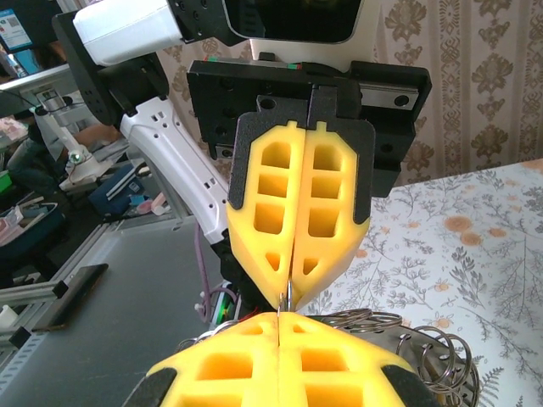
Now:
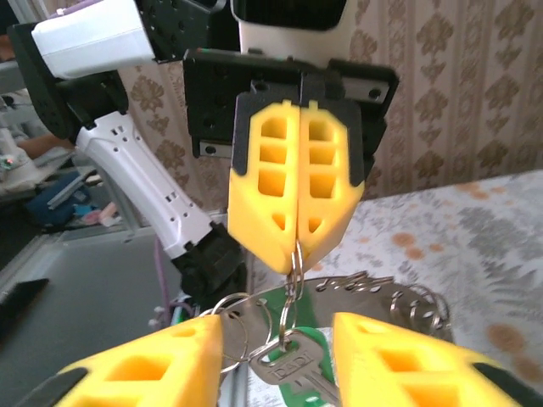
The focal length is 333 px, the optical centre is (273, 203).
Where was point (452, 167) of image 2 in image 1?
[519, 142]
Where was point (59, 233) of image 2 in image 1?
[118, 222]
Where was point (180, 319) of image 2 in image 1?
[223, 304]
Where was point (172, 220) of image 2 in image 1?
[211, 206]
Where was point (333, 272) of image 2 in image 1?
[378, 260]
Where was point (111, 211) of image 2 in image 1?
[161, 201]
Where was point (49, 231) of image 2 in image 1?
[109, 220]
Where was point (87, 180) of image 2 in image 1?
[139, 171]
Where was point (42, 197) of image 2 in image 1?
[102, 189]
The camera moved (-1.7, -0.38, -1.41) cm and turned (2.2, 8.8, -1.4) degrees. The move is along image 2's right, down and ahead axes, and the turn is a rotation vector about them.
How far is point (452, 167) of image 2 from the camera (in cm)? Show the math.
Same point in image 1: (519, 142)
Lens distortion: small
Corrected for the turn = (519, 142) rotated by (-2.2, -8.8, 1.4) degrees = (447, 165)
Parallax in x = 447 − 452 = -5 px, too small to triangulate
Depth ≈ 75.7 cm
